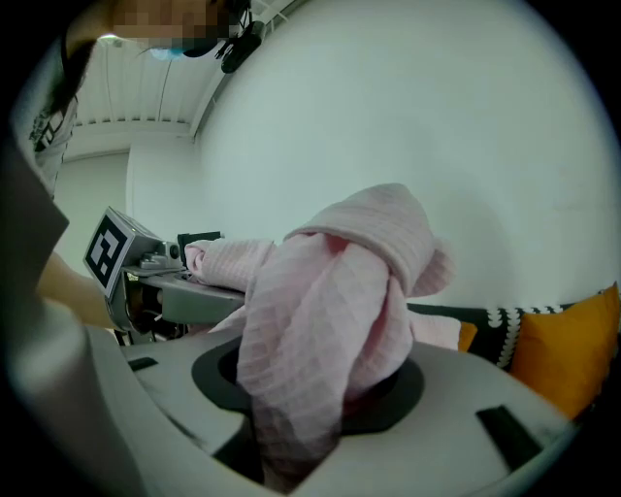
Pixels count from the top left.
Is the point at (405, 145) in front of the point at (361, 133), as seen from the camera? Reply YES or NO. YES
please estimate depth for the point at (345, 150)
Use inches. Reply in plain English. Estimated at 17.7 inches.
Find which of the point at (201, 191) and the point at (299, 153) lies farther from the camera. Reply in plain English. I think the point at (201, 191).
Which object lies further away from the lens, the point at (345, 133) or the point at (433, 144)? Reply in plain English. It's the point at (345, 133).
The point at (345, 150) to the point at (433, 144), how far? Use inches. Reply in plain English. Best guess: 10.9 inches.
